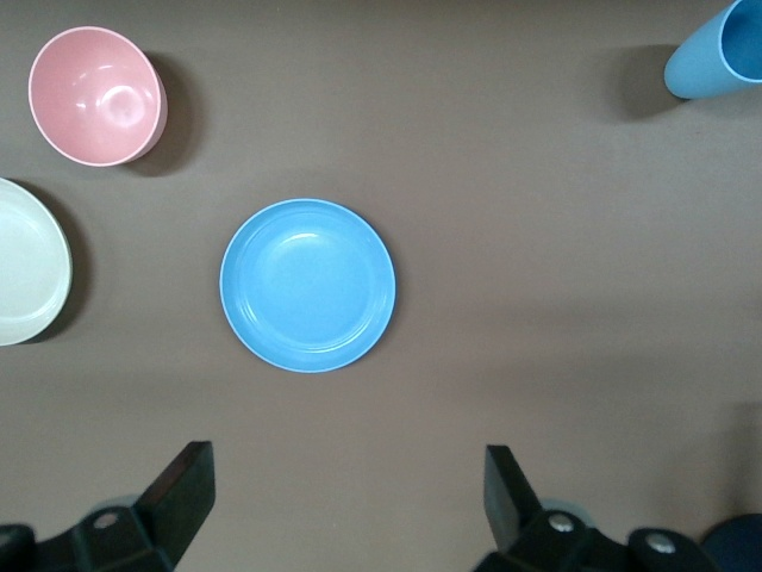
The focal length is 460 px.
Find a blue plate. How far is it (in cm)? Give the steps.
Position in the image: (308, 286)
Opposite edges: (219, 286), (397, 286)
Size in the image = 397 − 219 = 178 px
Actual size ≈ 20.2 cm
Depth = focal length × actual size / size in the image = 460 × 20.2 / 178 = 52.2 cm
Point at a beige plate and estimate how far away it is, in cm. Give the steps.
Position in the image: (24, 262)
Opposite edges: (36, 197), (36, 335)
Size in the image = 335 − 197 = 138 px
Actual size ≈ 16.0 cm
Depth = focal length × actual size / size in the image = 460 × 16.0 / 138 = 53.3 cm
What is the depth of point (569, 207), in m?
0.52
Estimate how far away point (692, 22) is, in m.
0.49
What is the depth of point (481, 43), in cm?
49.8
